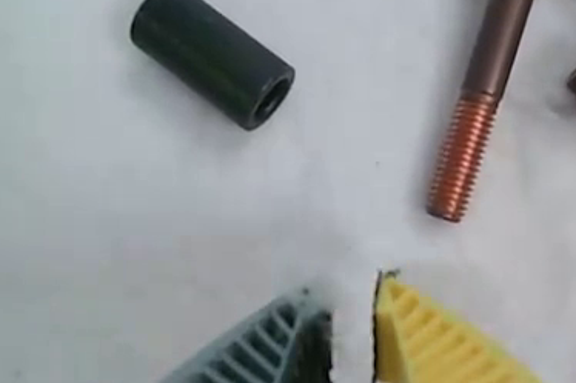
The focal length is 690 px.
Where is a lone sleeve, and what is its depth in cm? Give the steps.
Position in the image: (211, 54)
Edges: (143, 3), (278, 106)
Size in pixels = √((278 − 143)² + (106 − 3)²) = 170 px
Actual size ≈ 3.8 cm
Distance from the camera = focal length × actual size ÷ size in pixels = 690 × 3.8 ÷ 170 = 15.4 cm
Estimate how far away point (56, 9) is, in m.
0.176
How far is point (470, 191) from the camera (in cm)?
16.5
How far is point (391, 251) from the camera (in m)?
0.166
